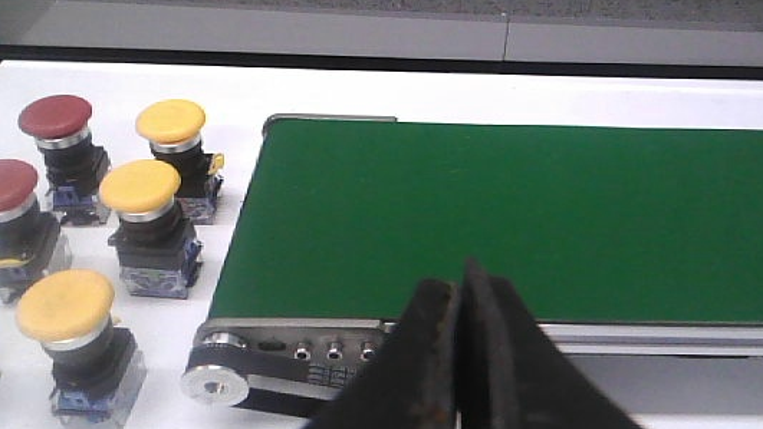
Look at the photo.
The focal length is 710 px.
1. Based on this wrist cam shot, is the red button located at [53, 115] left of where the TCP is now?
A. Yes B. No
A
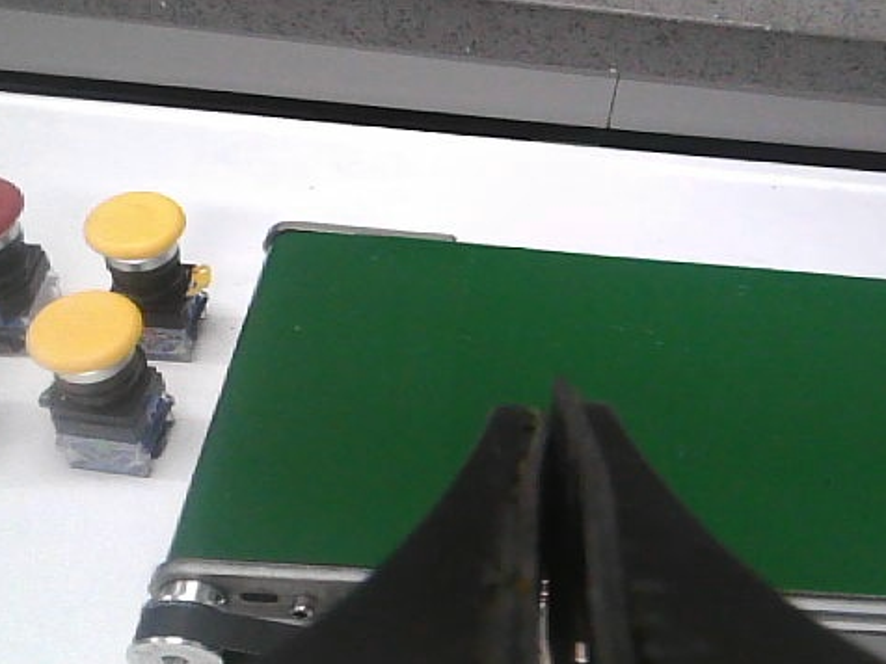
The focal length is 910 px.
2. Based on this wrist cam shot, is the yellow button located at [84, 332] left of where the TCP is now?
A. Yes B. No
A
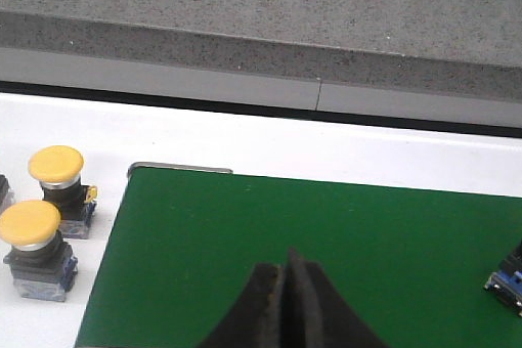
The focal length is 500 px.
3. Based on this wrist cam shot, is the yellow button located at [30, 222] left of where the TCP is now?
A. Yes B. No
A
